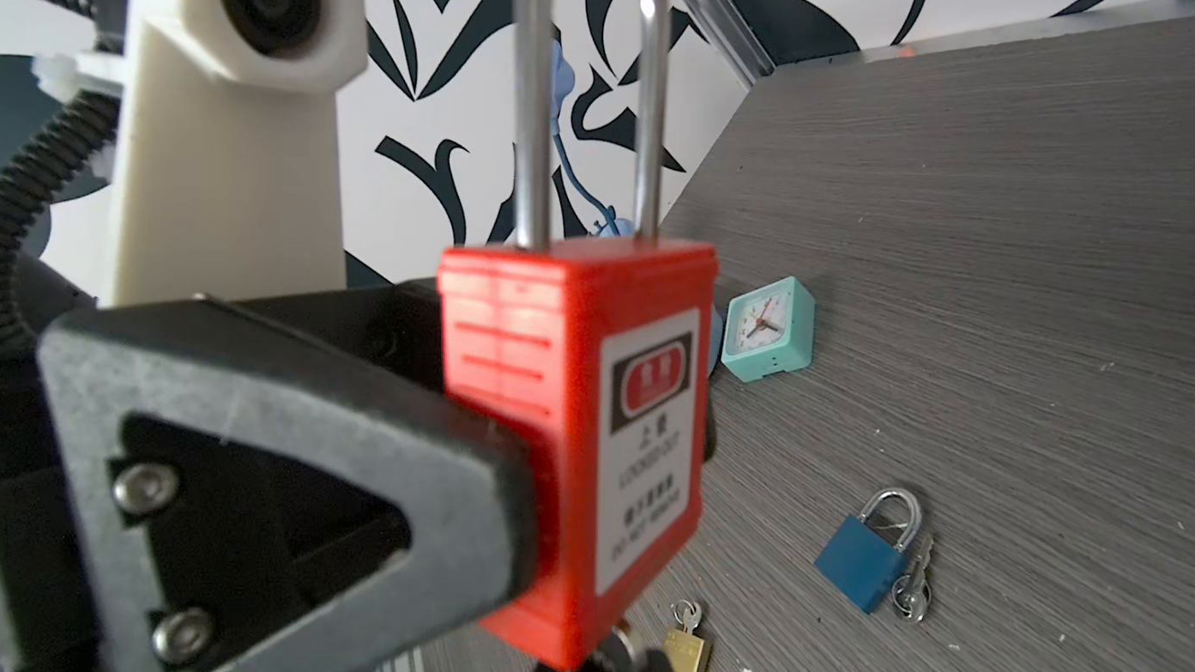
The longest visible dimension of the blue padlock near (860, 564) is 6 centimetres.
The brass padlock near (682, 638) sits 37 centimetres from the camera.
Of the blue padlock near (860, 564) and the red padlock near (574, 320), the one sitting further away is the blue padlock.
